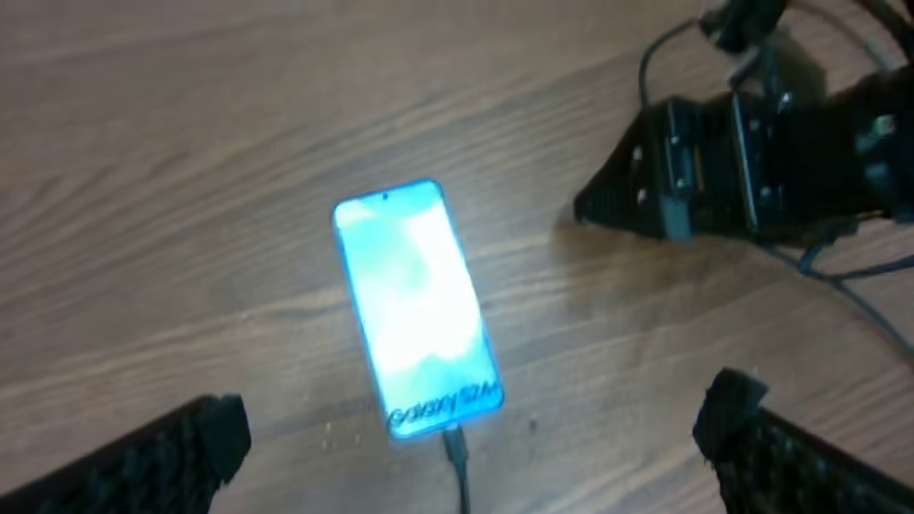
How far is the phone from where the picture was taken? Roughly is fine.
Estimated at 293 mm.

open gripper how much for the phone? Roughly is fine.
That'd be about 76 mm.

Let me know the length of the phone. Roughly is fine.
close to 157 mm

